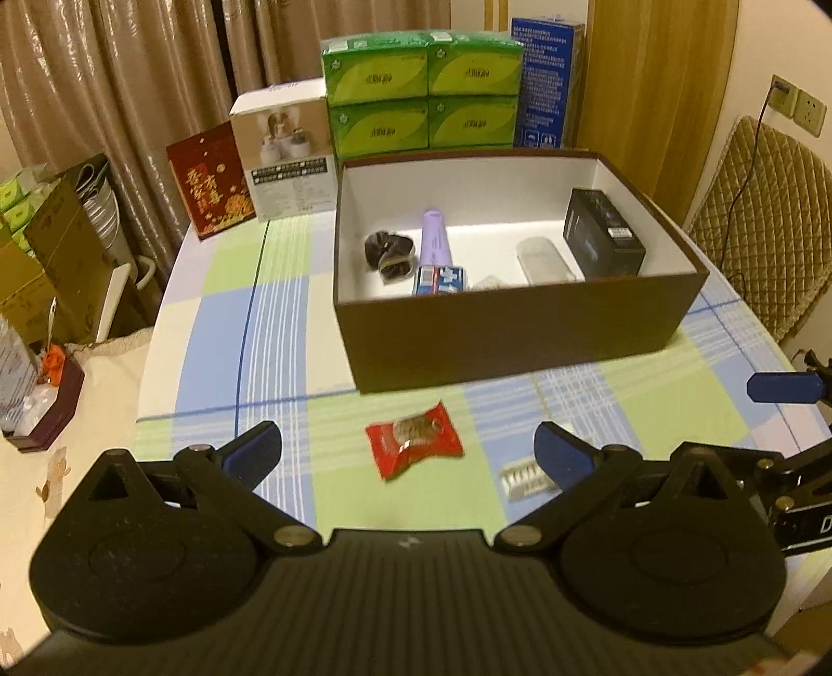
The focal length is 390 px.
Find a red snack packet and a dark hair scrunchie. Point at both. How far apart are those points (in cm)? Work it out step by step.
Red snack packet: at (413, 441), depth ~ 29.6 cm
Dark hair scrunchie: at (390, 252), depth ~ 42.5 cm
Difference in the image plane ~ 17.6 cm
Depth difference = 42.5 - 29.6 = 12.9 cm
Straight-line distance = sqrt(difference in the image plane**2 + depth difference**2) = sqrt(17.6**2 + 12.9**2) = 21.8 cm
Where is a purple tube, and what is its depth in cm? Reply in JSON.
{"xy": [437, 242], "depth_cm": 45.5}
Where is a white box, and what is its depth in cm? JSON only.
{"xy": [286, 151], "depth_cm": 46.6}
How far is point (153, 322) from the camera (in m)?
1.27
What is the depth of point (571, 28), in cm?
36.9
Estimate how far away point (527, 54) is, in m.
0.43
